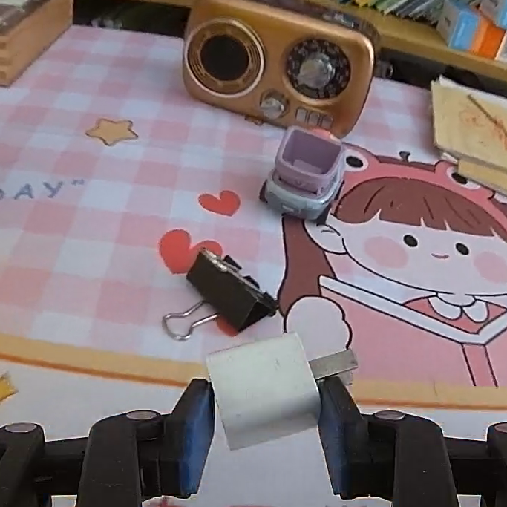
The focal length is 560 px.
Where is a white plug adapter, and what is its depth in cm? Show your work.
Pixel: (264, 398)
Endpoints: (272, 337), (300, 432)
Size in pixels = √((300 − 272)² + (432 − 337)²) = 99 px
Actual size ≈ 2.6 cm
Distance from the camera = focal length × actual size ÷ size in pixels = 560 × 2.6 ÷ 99 = 14.7 cm
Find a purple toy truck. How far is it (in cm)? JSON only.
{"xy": [306, 180], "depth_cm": 30.2}
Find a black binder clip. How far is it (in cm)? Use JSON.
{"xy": [228, 294], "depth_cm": 26.0}
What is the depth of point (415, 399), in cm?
24.8
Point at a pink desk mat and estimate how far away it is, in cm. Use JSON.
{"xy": [91, 205], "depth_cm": 30.1}
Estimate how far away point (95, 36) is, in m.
0.465
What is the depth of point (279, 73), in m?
0.369
